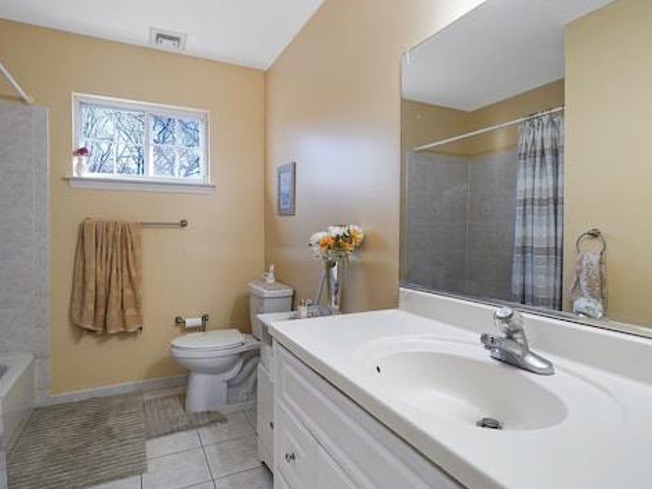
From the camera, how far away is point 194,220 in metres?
2.77

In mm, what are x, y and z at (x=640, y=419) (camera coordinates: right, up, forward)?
(533, -294, 621)

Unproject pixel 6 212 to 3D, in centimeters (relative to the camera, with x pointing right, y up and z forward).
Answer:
(-209, 22, 223)

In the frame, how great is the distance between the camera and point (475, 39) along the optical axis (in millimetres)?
1154

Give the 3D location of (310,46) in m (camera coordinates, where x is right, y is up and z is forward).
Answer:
(-0.10, 1.28, 2.18)

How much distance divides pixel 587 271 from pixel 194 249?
255cm

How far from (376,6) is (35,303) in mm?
2769

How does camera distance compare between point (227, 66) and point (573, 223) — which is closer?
point (573, 223)

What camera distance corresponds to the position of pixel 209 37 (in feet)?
7.94

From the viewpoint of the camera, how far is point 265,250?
2.99 m

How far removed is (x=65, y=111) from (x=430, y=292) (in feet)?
8.75

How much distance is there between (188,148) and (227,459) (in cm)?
223

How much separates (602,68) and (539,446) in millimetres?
855

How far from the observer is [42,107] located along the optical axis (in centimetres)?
228

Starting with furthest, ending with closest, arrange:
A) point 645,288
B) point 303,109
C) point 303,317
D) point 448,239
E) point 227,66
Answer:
1. point 227,66
2. point 303,109
3. point 303,317
4. point 448,239
5. point 645,288

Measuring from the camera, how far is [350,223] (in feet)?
5.99

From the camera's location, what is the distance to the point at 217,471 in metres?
1.80

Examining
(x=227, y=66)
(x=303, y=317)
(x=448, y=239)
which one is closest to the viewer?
(x=448, y=239)

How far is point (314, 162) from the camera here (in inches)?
85.4

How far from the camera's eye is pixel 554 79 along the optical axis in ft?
3.06

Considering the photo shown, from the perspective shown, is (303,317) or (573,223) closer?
(573,223)

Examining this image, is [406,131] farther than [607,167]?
Yes

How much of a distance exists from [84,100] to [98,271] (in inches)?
48.7
